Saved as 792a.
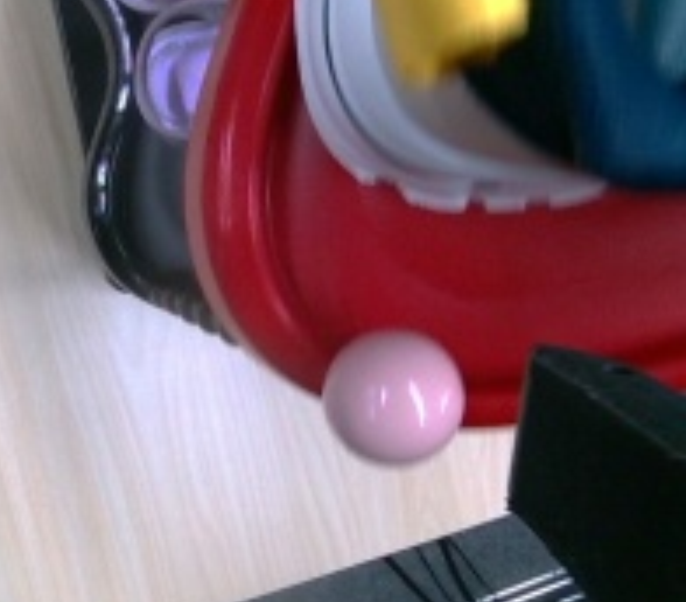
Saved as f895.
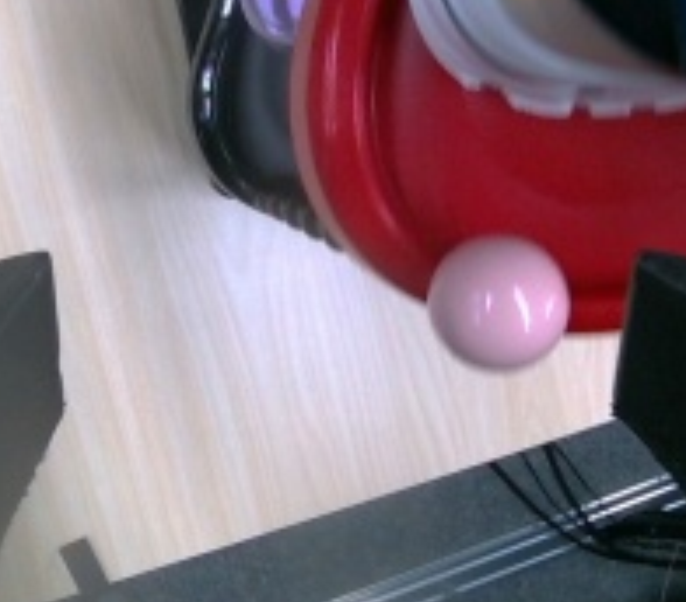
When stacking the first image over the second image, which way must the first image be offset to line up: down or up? up
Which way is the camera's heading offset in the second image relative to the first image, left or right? left
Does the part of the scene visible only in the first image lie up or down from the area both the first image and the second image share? up
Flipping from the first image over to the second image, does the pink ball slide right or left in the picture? right
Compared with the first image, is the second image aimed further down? yes
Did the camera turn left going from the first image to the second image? yes
